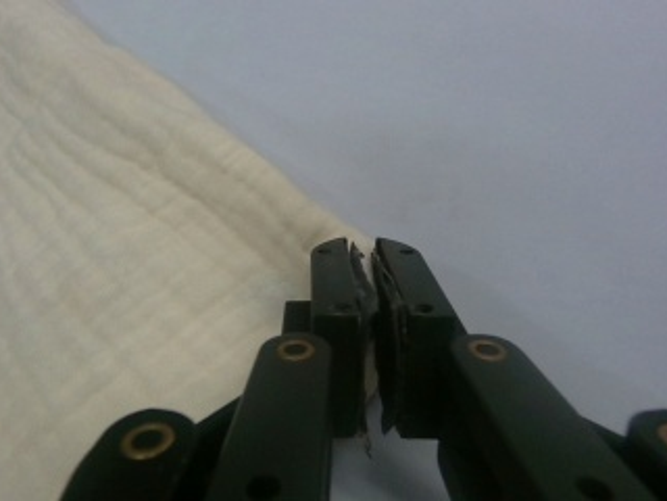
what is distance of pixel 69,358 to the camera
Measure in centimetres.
10.6 centimetres

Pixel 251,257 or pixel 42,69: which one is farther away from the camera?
Pixel 42,69

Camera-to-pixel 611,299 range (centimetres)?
11.6 centimetres

